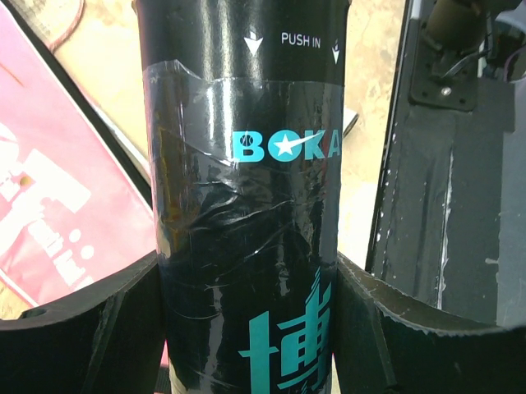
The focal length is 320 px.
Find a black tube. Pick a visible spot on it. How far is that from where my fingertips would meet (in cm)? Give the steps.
Where the fingertips would meet: pixel (250, 252), depth ≈ 14.8 cm
Black tube: pixel (243, 75), depth ≈ 7.5 cm
Ahead = object depth - fingertip depth = 7.5 - 14.8 = -7.3 cm
Right of the fingertips ≈ 0.2 cm
Down from the fingertips ≈ -5.4 cm
Total distance = √(ahead² + right² + down²) = √((-7.3)² + 0.2² + (-5.4)²) = 9.1 cm
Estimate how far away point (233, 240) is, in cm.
8.4
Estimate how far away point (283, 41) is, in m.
0.07
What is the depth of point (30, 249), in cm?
30.0
